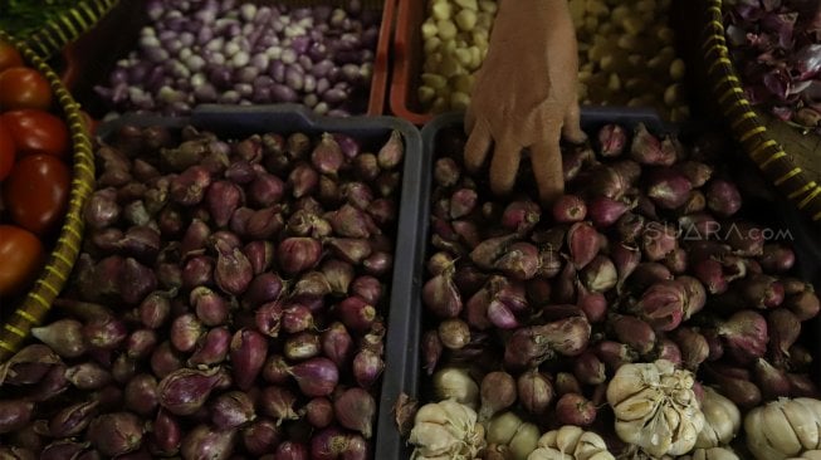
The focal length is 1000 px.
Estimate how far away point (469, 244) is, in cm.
74.7
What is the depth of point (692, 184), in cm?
75.7
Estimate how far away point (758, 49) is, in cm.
77.6
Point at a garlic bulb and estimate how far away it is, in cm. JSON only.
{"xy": [718, 420], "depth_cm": 66.2}
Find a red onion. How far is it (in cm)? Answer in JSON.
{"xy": [547, 342], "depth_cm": 67.2}
